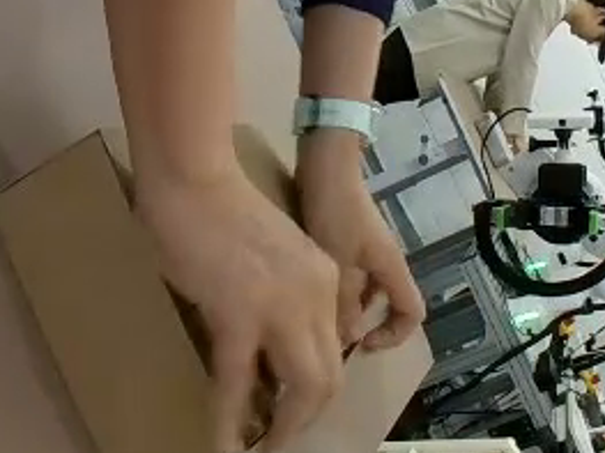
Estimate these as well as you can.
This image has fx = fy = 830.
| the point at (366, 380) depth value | 85.1 cm |
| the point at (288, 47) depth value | 107.2 cm |
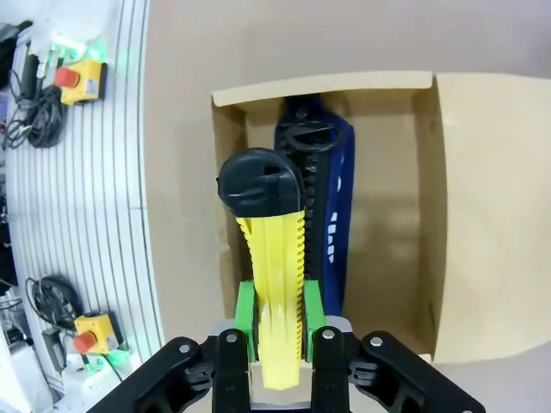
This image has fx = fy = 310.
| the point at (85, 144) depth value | 53.8 cm |
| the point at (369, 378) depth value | 9.4 cm |
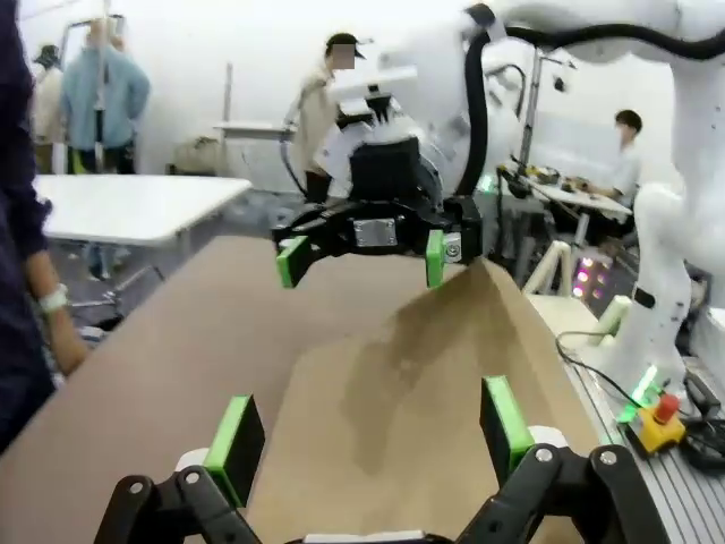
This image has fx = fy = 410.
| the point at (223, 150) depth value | 340.1 cm |
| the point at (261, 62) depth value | 325.1 cm |
